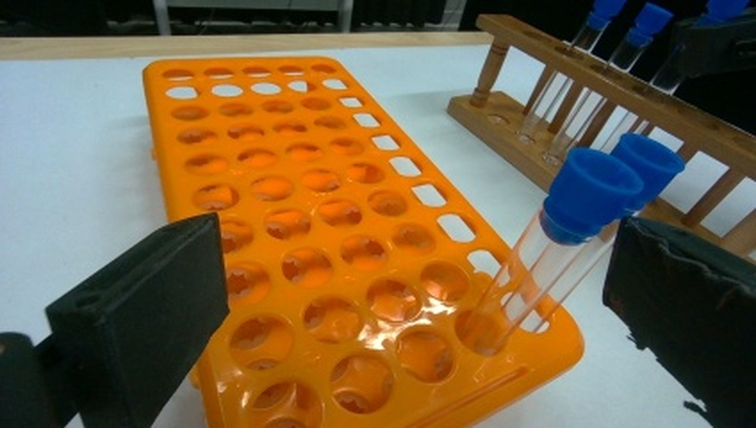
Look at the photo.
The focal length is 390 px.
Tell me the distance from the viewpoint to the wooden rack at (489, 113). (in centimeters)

33.7 cm

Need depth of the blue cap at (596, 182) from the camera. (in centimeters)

8.0 cm

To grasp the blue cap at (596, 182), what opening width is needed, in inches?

0.6 in

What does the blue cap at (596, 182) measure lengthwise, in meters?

0.023 m

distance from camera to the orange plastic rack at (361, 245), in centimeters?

15.5 cm

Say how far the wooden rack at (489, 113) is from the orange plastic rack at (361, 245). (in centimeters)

23.3 cm

